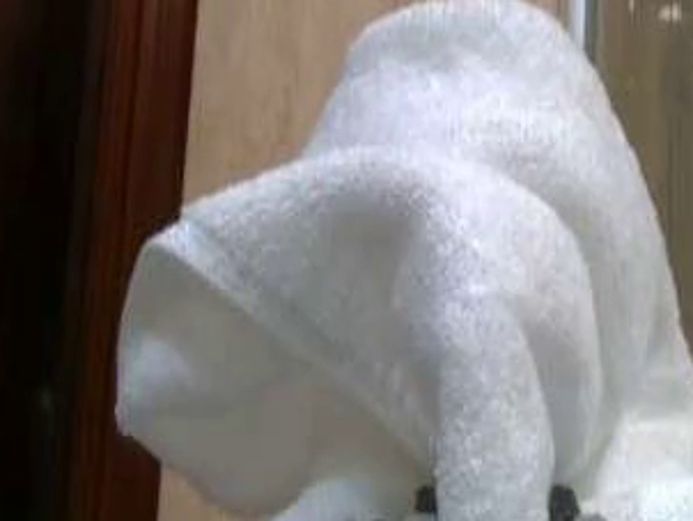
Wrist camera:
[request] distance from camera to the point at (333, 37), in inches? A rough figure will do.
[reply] Roughly 28 inches.
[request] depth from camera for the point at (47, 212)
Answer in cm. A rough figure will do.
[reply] Roughly 60 centimetres.
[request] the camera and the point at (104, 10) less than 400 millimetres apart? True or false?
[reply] False.
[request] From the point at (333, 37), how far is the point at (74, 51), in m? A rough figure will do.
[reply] Roughly 0.22 metres.
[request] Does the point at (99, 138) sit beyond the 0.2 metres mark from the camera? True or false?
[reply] True.
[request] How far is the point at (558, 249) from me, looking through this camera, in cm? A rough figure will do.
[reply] Roughly 18 centimetres.
